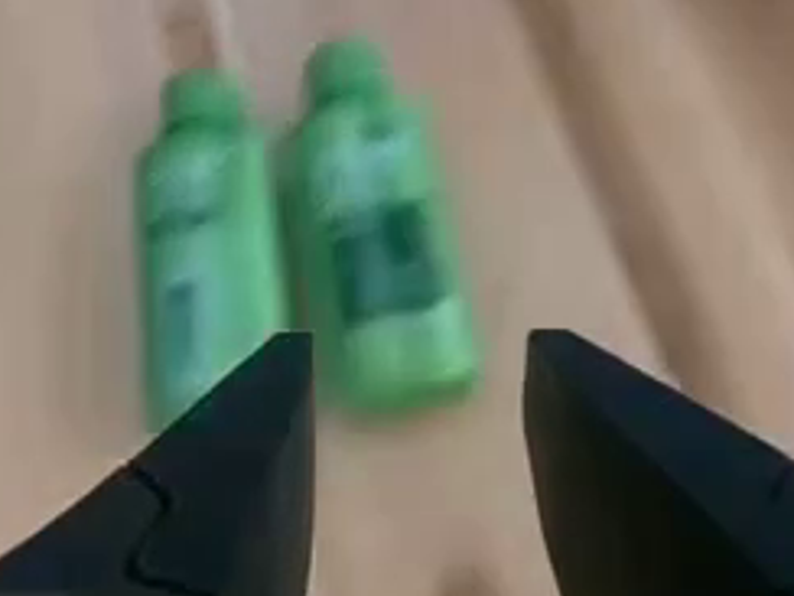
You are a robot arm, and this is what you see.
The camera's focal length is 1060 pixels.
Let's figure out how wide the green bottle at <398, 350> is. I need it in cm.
Approximately 3.9 cm
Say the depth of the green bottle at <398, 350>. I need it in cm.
Approximately 24.9 cm
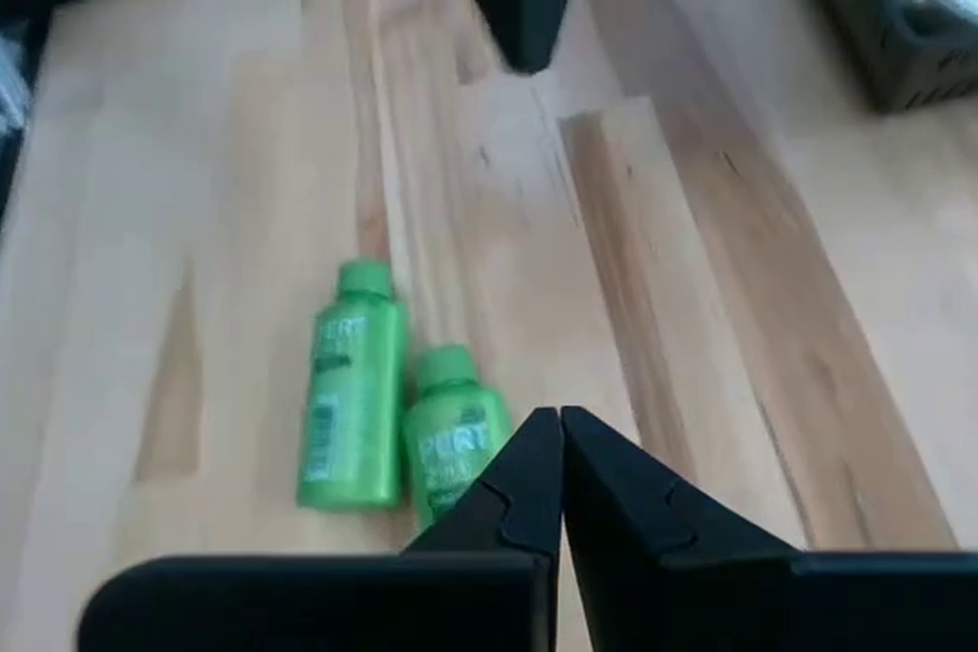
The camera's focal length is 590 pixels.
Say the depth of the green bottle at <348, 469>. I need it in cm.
Approximately 20.5 cm
